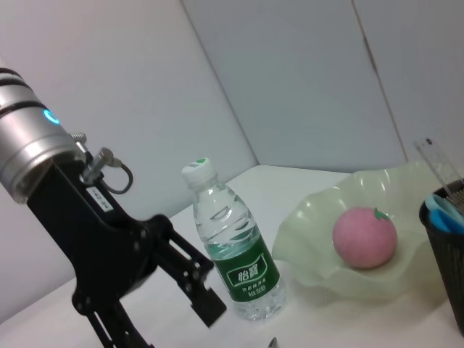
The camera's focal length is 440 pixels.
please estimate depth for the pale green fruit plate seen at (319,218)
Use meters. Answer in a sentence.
Seen from the camera, the pale green fruit plate seen at (319,218) lies at a depth of 0.530 meters.
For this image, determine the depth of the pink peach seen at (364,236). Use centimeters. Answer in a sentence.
The depth of the pink peach seen at (364,236) is 43.8 centimeters.
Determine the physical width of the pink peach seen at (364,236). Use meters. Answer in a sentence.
For the pink peach seen at (364,236), the width is 0.063 meters.
